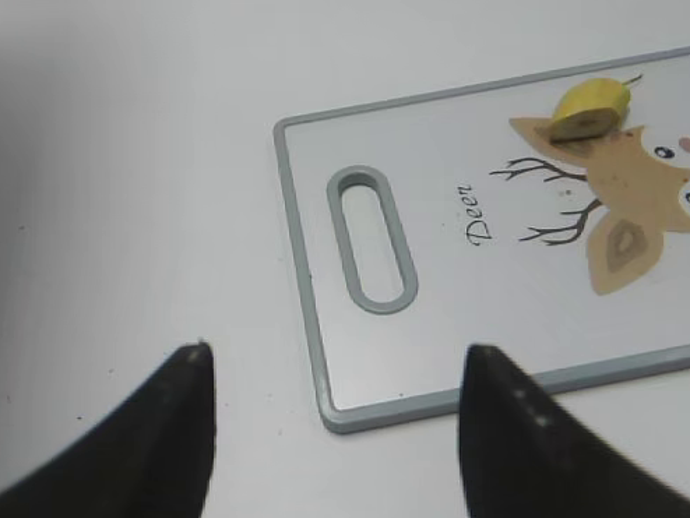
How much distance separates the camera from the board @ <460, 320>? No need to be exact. roughly 15 in
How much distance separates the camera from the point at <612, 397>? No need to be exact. roughly 14 in
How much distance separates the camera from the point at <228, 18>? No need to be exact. roughly 22 in
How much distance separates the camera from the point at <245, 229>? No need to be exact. roughly 17 in
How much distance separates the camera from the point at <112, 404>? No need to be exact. roughly 14 in
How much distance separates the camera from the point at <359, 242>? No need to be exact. roughly 16 in
